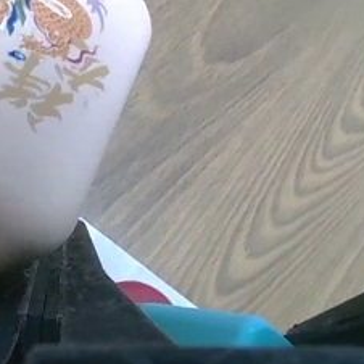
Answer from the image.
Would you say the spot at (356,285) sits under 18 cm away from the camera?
No.
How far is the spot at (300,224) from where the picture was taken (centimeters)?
Around 26.6 cm.
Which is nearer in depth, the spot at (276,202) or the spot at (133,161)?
The spot at (133,161).
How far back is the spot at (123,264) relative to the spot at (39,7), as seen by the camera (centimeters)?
Around 7.7 cm.
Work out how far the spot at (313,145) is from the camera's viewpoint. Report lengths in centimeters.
Around 27.9 cm.
